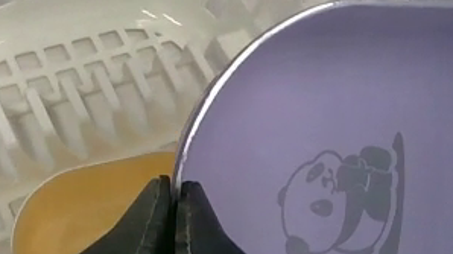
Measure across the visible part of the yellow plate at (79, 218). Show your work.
Physical span ≈ 10.0 cm
Edge pixels: (14, 253), (149, 154)
Span in pixels = √((149 − 14)² + (253 − 154)²) = 167 px
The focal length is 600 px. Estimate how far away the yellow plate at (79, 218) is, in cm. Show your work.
Depth = focal length × physical span / span in pixels = 600 × 10.0 / 167 = 35.9 cm
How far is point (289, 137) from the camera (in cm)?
16.9
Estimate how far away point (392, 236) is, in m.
0.183
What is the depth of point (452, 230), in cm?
18.7
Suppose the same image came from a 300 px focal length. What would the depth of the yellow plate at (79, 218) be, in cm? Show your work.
Depth = focal length × physical span / span in pixels = 300 × 10.0 / 167 = 18.0 cm
